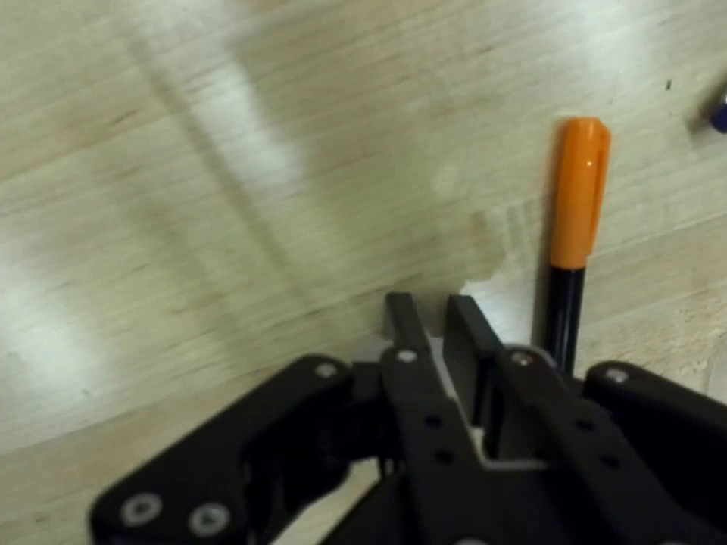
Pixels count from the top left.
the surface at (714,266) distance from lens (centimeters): 17.5
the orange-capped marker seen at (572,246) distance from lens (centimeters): 16.1
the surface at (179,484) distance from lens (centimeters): 8.5
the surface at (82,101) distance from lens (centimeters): 14.5
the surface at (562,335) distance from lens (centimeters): 17.1
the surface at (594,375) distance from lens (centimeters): 12.2
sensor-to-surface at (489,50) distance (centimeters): 14.8
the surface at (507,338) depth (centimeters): 17.9
